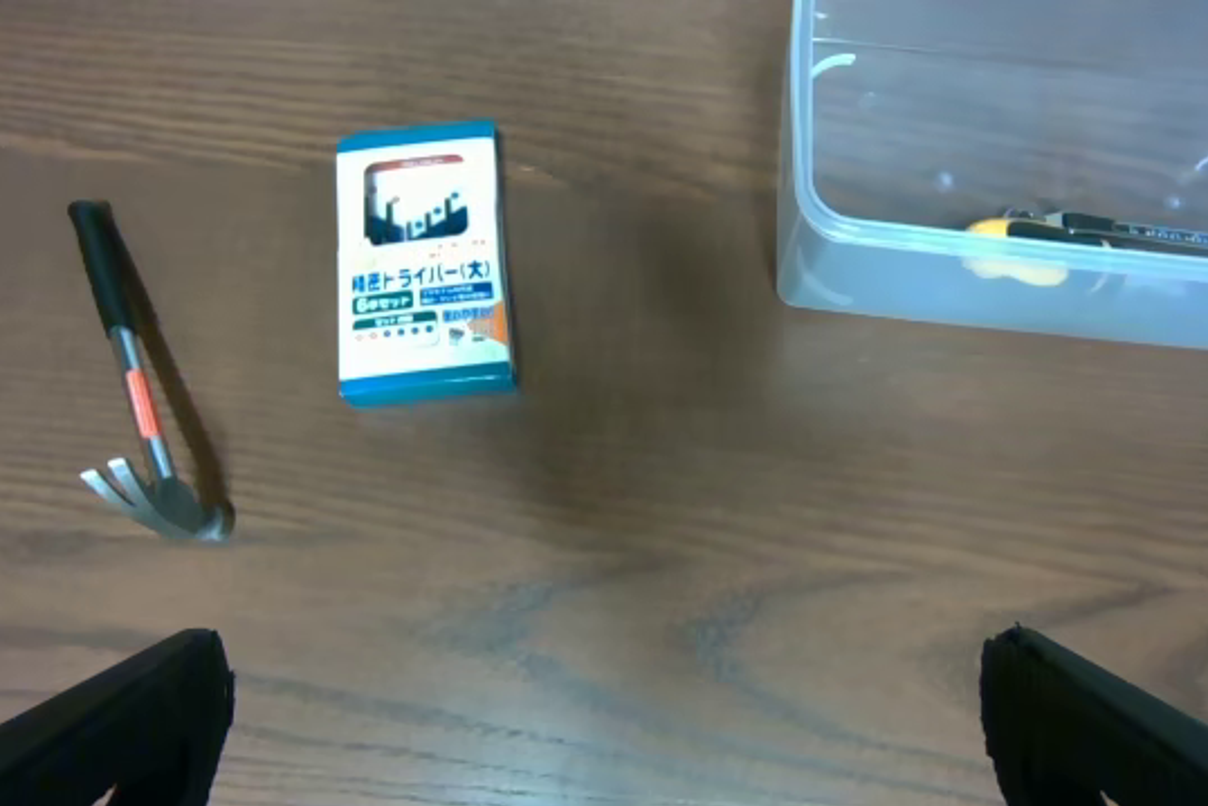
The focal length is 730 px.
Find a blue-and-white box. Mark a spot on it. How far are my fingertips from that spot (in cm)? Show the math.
Where the fingertips would meet: at (622, 662), depth ≈ 9.5 cm
Blue-and-white box: at (427, 349), depth ≈ 32.4 cm
Ahead = object depth - fingertip depth = 32.4 - 9.5 = 22.9 cm
Right of the fingertips ≈ -8.9 cm
Down from the fingertips ≈ -5.8 cm
Total distance = √(ahead² + right² + down²) = √(22.9² + (-8.9)² + (-5.8)²) = 25.2 cm
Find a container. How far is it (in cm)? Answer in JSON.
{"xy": [1130, 111], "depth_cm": 38.8}
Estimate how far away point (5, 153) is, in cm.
37.4
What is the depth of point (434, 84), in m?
0.388
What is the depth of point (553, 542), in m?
0.322
